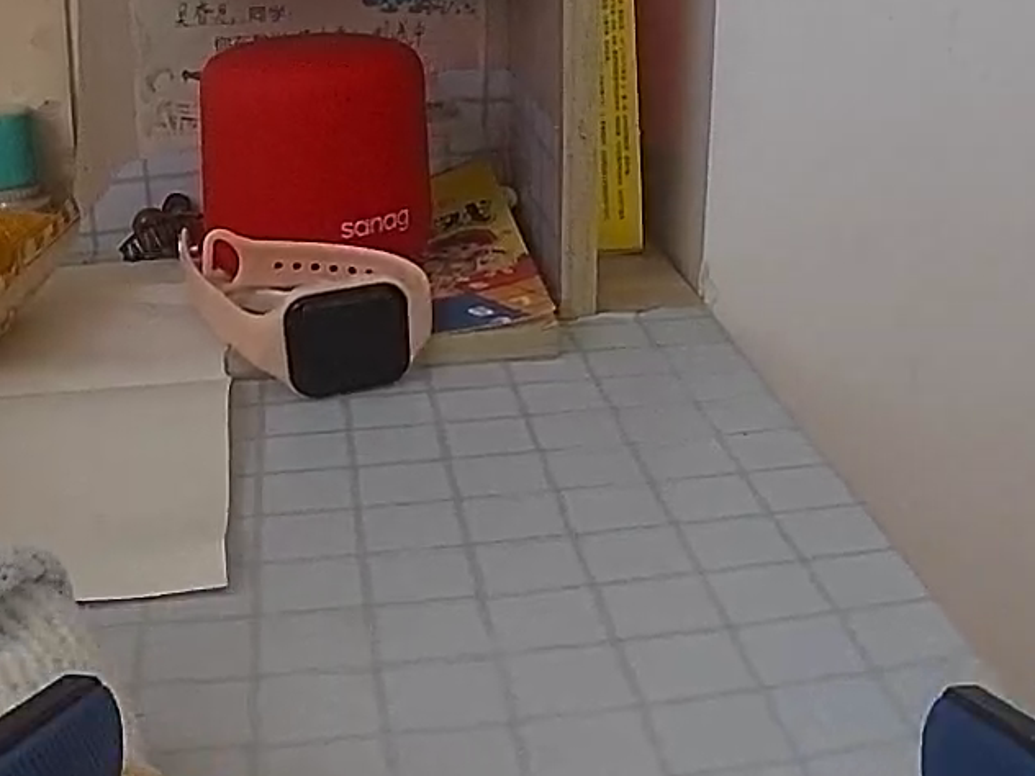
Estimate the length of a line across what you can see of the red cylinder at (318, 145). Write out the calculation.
Actual span ≈ 7.5 cm
Opposite edges: (200, 145), (426, 145)
Span in pixels = 426 - 200 = 226 px
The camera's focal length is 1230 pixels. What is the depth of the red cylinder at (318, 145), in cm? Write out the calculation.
Depth = focal length · actual span / span in pixels = 1230 · 7.5 / 226 = 40.8 cm
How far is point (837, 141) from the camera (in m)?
0.40
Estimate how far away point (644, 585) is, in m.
0.27
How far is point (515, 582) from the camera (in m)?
0.28
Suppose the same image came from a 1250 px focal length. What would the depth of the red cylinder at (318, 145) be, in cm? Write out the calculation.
Depth = focal length · actual span / span in pixels = 1250 · 7.5 / 226 = 41.5 cm
